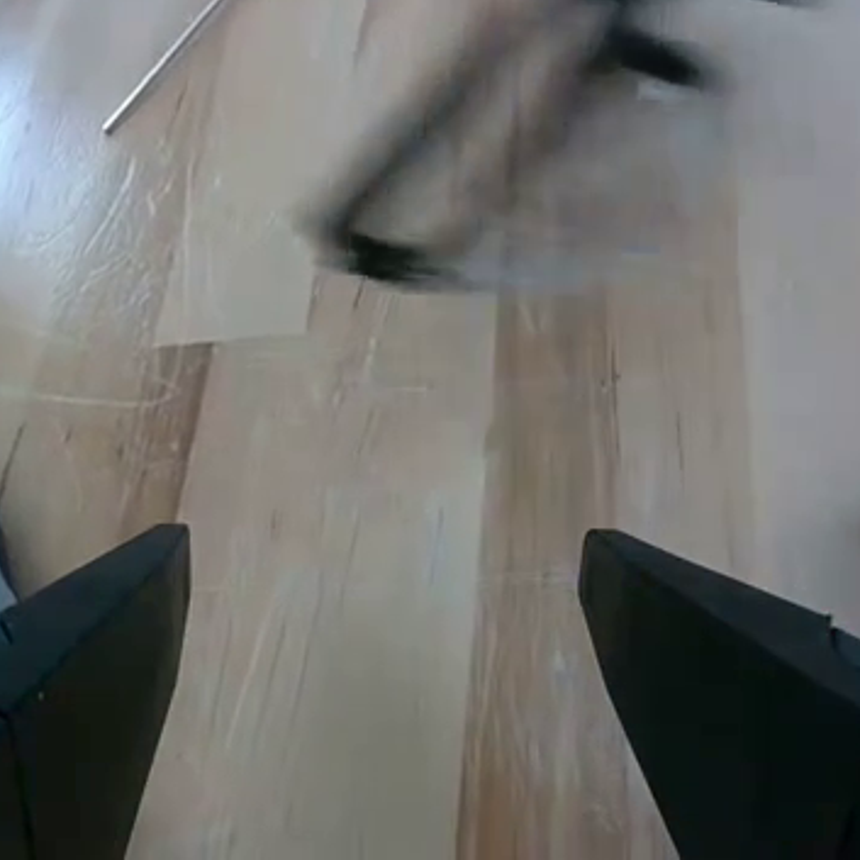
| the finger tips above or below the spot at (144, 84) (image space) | below |
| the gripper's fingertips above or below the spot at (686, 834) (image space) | above |
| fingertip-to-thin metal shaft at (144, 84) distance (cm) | 21 |
